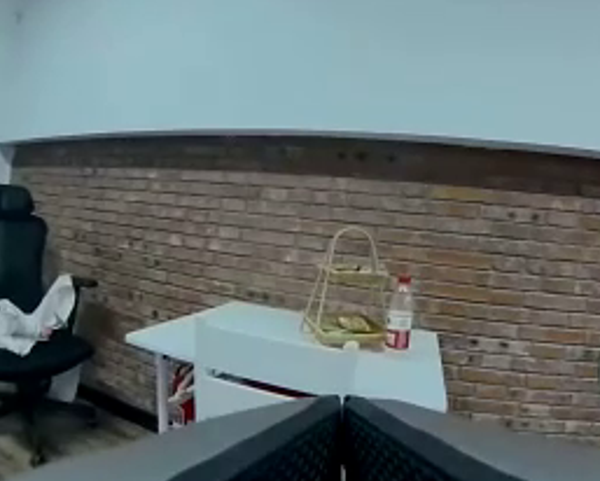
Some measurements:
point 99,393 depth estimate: 172 centimeters
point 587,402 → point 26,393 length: 221 centimeters
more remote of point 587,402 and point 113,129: Point 113,129
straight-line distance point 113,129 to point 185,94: 43 centimeters
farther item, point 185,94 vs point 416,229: Point 185,94
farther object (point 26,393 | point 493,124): Point 26,393
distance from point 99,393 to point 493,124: 219 centimeters
